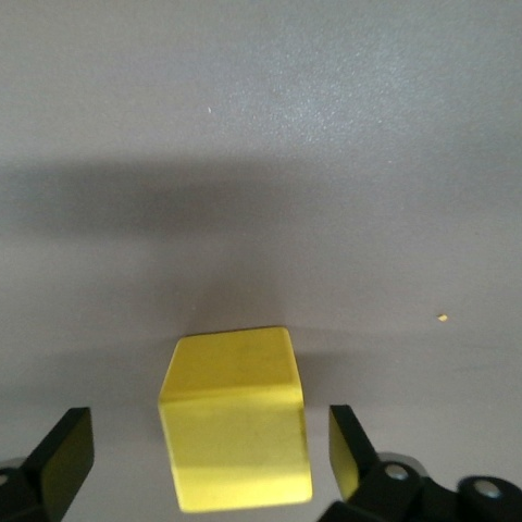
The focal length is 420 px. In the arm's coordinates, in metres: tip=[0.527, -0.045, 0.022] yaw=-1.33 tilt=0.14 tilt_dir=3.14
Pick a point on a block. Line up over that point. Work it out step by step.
Block: at (236, 430)
Where the gripper would land: (211, 415)
Error right in the picture ≈ 0.010 m
Error up in the picture ≈ 0.008 m (as if seen from straight overhead; perspective puts the point's pixel below the landing spot)
Picture right, in the arm's axes = (cos(yaw), sin(yaw)) = (cos(-1.33), sin(-1.33)) = (0.238, -0.971)
Picture up, in the arm's axes = (-sin(yaw), cos(yaw)) = (0.971, 0.238)
Move = error right × picture right + error up × picture up = 0.010 × (0.238, -0.971) + 0.008 × (0.971, 0.238) = (0.010, -0.008) m
New position = tip + move = (0.527, -0.045) + (0.010, -0.008) = (0.537, -0.053) m
Distance to move = √(0.010² + (-0.008)²) = 0.013 m
Lined up to begin with (within 0.02 m)? 0.013 < 0.02, so yes
